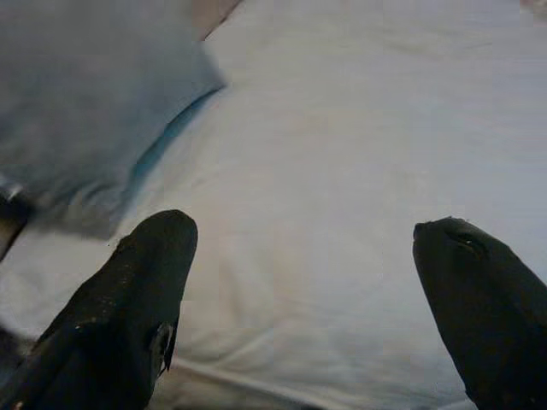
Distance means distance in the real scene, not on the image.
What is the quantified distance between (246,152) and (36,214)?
10.71 inches

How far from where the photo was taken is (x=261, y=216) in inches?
15.40

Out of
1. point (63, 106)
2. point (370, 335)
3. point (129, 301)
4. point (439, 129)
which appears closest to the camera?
point (129, 301)

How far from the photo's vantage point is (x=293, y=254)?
354 millimetres

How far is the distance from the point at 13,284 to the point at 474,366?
1.488ft

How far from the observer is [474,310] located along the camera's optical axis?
0.241 ft

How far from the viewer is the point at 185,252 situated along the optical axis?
89 mm

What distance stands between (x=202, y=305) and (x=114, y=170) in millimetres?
195

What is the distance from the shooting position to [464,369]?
7.8 cm

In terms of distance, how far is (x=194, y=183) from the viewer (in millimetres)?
447

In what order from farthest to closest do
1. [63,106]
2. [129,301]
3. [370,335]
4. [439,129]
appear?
1. [439,129]
2. [63,106]
3. [370,335]
4. [129,301]

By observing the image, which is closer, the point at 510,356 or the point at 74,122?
the point at 510,356

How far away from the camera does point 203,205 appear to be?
0.417m

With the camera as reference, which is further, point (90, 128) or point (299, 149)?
point (299, 149)

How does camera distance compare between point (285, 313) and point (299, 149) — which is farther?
point (299, 149)

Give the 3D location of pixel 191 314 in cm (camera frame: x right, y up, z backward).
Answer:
(-8.4, -10.4, -34.0)

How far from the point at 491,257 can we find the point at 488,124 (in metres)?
0.468

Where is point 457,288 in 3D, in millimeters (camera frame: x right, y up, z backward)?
(41, -18, -79)

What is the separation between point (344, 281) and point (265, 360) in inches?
4.03

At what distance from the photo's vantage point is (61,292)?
0.373 meters

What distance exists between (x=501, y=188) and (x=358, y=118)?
0.680 feet

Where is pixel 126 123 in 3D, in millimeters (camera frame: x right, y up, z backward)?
(-185, 105, -426)

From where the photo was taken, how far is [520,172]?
39.3 centimetres
